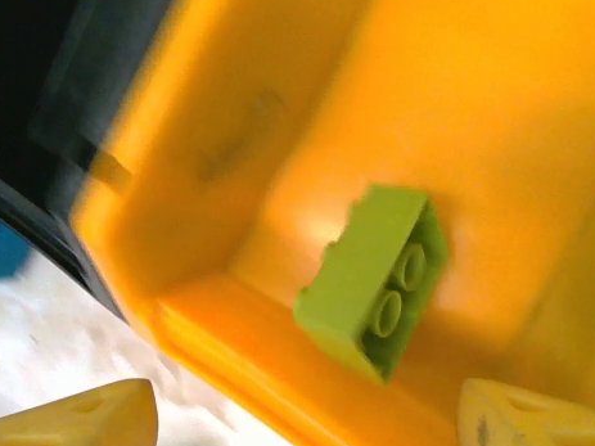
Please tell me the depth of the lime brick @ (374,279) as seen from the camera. Around 13.4cm.
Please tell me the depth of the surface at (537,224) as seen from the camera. Around 15.7cm.
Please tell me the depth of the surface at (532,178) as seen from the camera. Around 15.8cm.
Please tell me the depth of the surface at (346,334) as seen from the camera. Around 12.9cm.
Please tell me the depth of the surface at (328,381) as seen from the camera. Around 14.5cm.
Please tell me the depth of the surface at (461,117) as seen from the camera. Around 16.7cm.
